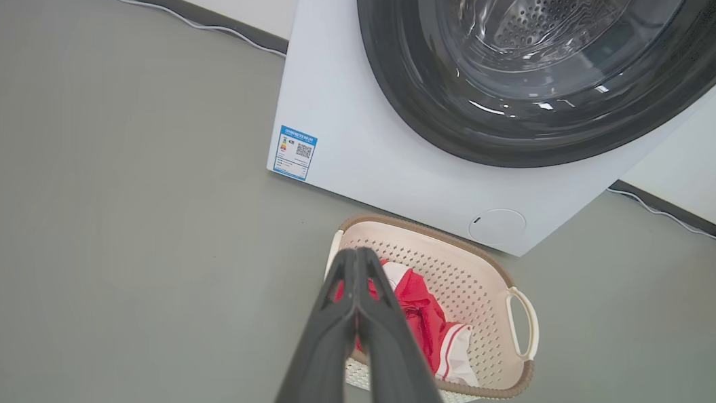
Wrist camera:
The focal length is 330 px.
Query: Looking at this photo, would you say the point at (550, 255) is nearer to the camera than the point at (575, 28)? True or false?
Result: false
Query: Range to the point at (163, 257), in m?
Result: About 0.54 meters.
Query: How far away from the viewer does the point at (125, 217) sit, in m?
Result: Looks like 0.57 meters.
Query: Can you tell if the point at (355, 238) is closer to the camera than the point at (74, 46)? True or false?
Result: true
